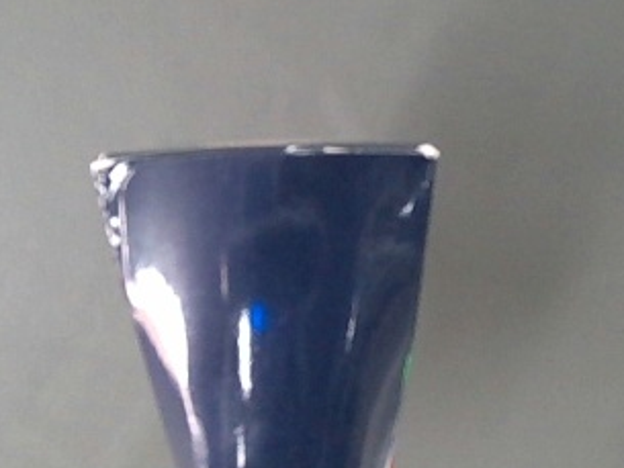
Which is further off, the blue tube seen at (273,426) or point (557,193)? Answer in a sentence.

It's point (557,193).

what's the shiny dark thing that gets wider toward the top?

it looks like the flat end of a glossy dark blue tube or packet, but it's too blurry to be sure.

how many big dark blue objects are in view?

just one

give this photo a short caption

glossy object against plain grey

